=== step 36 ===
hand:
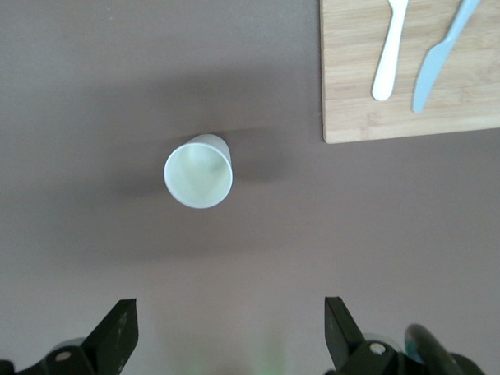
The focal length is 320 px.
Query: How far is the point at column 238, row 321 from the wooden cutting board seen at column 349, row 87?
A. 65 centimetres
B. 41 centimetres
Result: B
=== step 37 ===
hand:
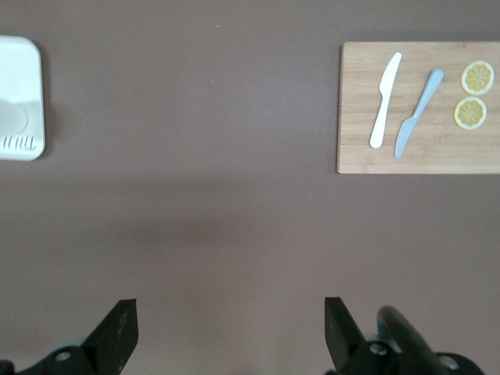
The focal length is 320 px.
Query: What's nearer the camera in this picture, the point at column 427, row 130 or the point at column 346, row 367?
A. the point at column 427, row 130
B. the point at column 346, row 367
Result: B
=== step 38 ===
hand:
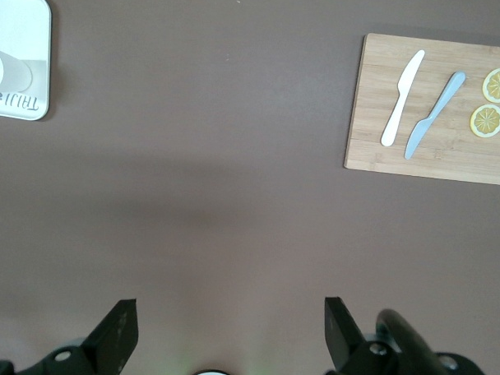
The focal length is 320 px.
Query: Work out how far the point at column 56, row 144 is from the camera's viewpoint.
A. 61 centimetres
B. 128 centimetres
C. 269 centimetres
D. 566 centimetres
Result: A
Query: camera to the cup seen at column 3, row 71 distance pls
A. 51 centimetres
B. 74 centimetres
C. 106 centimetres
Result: A
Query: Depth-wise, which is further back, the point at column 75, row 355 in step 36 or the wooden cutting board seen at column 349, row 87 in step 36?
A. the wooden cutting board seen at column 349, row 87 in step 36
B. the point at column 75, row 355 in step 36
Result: A
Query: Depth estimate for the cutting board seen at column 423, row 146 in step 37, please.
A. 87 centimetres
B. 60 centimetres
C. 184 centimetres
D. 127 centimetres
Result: B
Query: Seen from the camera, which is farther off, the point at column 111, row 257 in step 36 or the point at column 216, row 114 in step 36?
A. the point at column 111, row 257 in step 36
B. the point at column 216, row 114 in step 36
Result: A
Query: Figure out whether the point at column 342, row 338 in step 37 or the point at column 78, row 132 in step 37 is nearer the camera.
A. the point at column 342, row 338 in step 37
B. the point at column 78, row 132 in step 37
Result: A
